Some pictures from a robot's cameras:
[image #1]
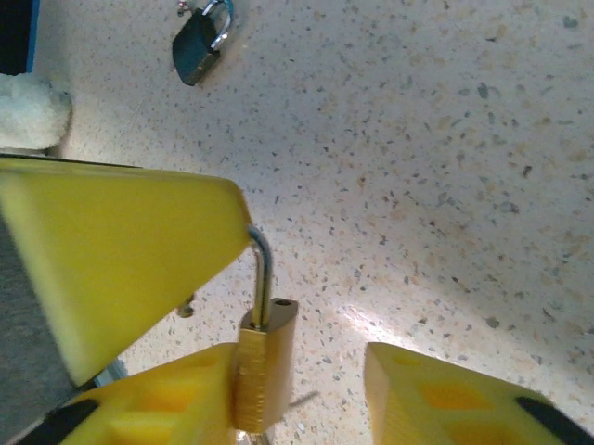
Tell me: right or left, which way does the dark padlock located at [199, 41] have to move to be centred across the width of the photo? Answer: Right
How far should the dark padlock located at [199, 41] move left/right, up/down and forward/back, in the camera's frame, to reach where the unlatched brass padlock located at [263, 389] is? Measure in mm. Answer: Right by 46mm, then down by 138mm, then back by 116mm
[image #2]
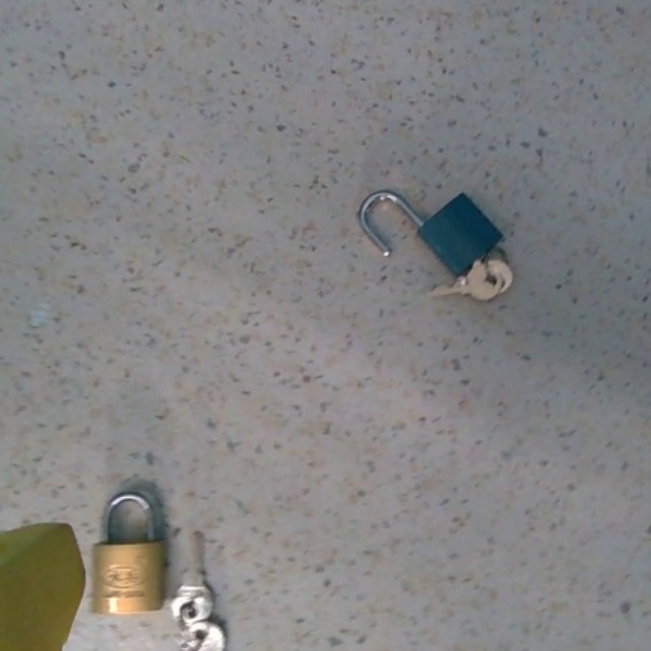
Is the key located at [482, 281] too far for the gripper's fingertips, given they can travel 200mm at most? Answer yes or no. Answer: No
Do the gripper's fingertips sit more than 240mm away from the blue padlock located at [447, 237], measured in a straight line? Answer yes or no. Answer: No
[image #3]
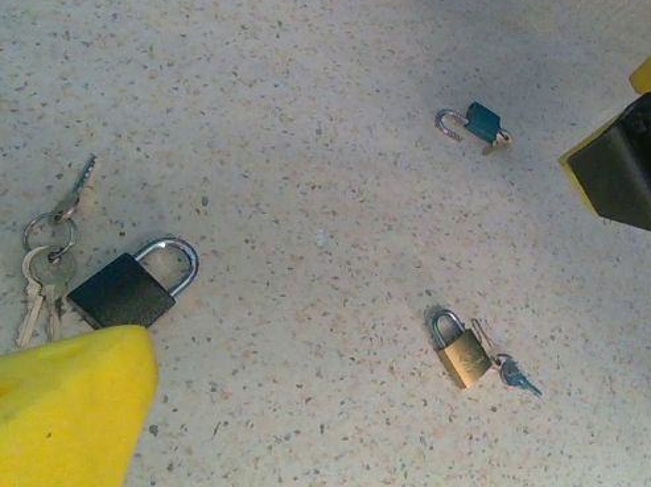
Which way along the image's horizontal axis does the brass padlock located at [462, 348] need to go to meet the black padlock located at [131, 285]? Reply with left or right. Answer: Left
